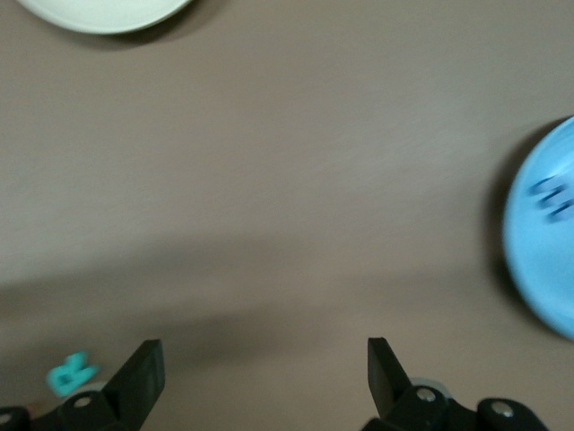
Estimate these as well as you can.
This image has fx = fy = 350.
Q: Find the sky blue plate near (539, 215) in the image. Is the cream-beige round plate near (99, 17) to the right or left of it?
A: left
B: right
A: A
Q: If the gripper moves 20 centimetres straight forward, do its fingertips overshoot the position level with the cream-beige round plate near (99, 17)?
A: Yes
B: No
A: A
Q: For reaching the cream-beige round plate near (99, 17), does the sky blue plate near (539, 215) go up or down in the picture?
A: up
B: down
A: A
